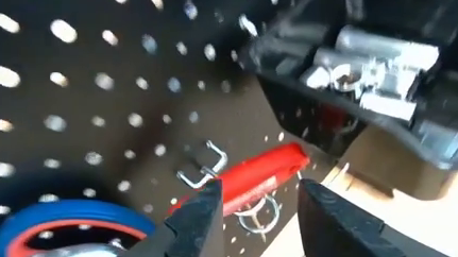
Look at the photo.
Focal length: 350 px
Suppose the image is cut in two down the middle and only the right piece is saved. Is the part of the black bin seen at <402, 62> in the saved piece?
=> yes
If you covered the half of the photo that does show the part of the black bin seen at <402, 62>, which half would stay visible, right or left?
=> left
